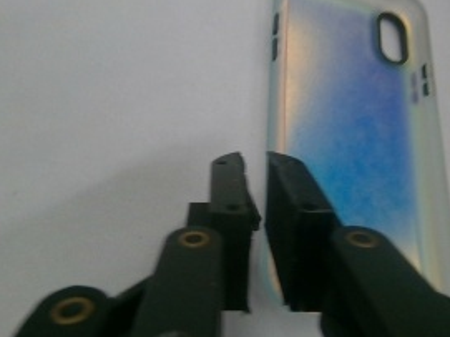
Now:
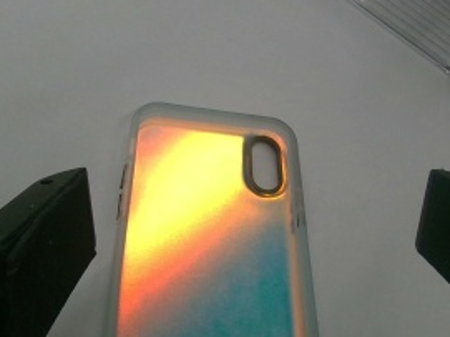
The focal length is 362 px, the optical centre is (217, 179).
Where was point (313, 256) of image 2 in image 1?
[432, 124]
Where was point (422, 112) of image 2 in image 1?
out of view
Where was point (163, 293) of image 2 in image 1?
[313, 130]
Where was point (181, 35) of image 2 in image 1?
out of view
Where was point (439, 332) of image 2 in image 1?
out of view
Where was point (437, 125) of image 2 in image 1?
out of view
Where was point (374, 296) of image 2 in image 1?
out of view
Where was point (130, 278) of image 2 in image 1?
[285, 112]
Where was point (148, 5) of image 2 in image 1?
out of view
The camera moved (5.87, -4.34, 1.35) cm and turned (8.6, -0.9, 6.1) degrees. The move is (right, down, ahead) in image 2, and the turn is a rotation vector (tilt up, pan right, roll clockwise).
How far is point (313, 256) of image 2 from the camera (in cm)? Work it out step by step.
Match in image 1: (432, 124)
Lens distortion: small
Corrected for the turn = (432, 124) rotated by (-8.6, 0.9, -6.1) degrees = (432, 156)
Disparity in x = 432 - 313 = 119 px
Pixels from centre = 432 - 217 = 215 px
Depth = (focal length * move right - pixels from centre * move ahead) / disparity = (362 * 5.87 - 215 * 1.35) / 119 = (2124.94 - 290.25) / 119 = 1834.69 / 119 = 15.4 cm
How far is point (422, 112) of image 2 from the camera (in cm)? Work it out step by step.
Match in image 1: out of view, so can't triangulate
Depth by eye ≈ 21.2 cm
